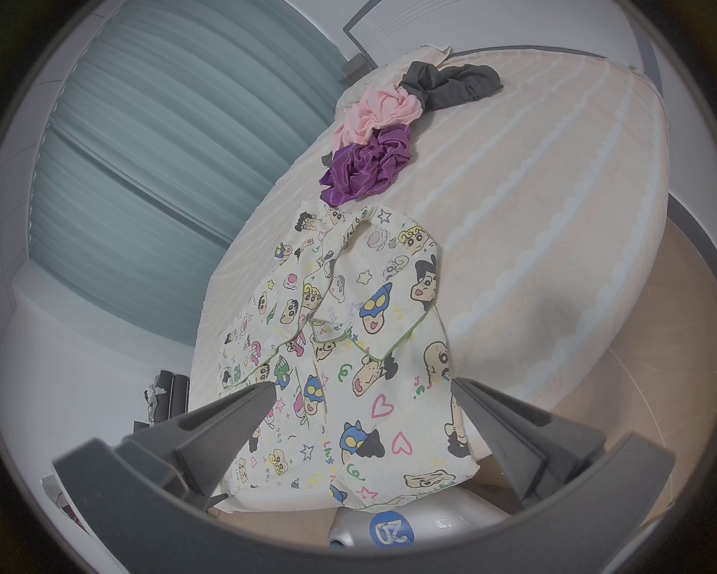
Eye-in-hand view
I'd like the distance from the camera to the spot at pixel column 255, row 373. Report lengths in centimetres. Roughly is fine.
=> About 33cm
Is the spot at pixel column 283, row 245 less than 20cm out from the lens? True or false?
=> False
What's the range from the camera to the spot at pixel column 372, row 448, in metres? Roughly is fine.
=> About 0.16m
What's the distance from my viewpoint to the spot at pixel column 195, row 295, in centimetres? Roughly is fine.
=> About 161cm
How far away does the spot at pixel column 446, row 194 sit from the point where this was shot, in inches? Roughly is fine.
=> About 9in
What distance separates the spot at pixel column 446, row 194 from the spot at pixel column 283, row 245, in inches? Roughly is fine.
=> About 13in
